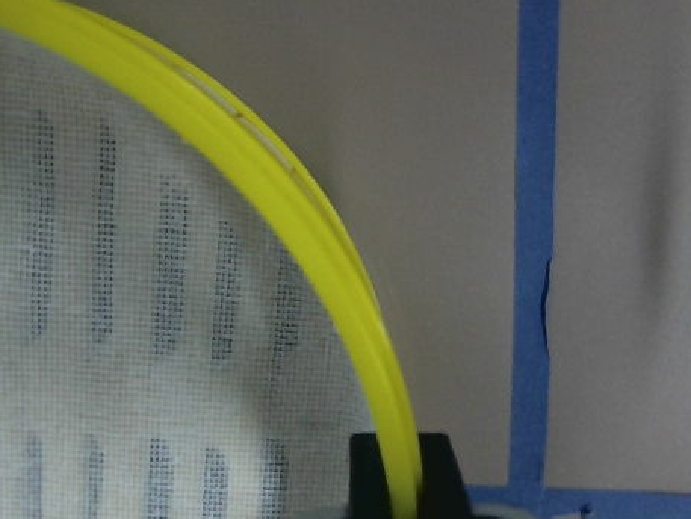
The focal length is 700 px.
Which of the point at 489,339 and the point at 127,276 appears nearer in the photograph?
the point at 127,276

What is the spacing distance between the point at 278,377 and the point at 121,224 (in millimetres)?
49

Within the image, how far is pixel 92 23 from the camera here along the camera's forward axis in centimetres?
11.1

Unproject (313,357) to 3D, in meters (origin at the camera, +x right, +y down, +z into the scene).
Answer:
(-0.007, 0.022, 0.159)

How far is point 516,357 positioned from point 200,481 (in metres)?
0.085

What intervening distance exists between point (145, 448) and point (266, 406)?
0.031 meters

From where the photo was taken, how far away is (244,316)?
0.523 feet

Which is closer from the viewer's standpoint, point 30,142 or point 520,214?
point 30,142

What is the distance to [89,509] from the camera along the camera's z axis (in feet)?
0.560

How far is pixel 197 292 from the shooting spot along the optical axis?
15.9cm

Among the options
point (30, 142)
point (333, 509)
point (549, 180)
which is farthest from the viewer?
point (549, 180)

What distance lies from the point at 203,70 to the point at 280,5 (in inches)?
1.00

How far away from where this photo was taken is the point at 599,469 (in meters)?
0.192

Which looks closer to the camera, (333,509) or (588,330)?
(333,509)

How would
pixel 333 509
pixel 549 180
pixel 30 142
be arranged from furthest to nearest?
1. pixel 549 180
2. pixel 30 142
3. pixel 333 509

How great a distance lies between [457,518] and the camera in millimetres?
122

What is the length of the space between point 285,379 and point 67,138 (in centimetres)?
7.2

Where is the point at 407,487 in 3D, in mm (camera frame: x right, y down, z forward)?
(11, 42, 130)

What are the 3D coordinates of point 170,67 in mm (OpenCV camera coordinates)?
(-29, -32, 114)

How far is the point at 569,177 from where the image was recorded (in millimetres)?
174

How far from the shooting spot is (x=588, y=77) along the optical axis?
16.8cm

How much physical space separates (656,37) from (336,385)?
0.113 meters

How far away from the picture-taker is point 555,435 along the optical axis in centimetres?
19.0
